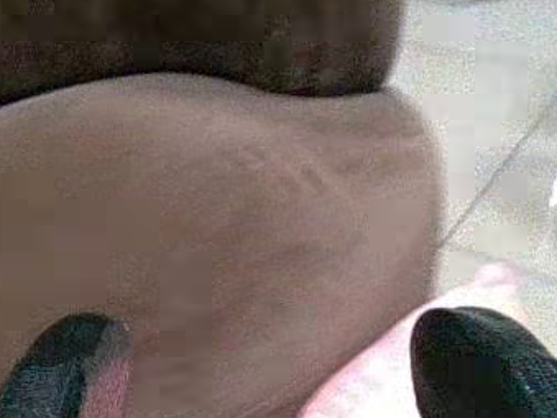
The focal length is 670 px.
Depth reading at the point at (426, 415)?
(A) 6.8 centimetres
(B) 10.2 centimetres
B
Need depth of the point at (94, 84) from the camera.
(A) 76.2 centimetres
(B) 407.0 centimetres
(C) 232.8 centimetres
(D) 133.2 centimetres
A
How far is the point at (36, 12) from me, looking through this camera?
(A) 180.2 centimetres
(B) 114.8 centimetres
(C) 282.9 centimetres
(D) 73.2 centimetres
D
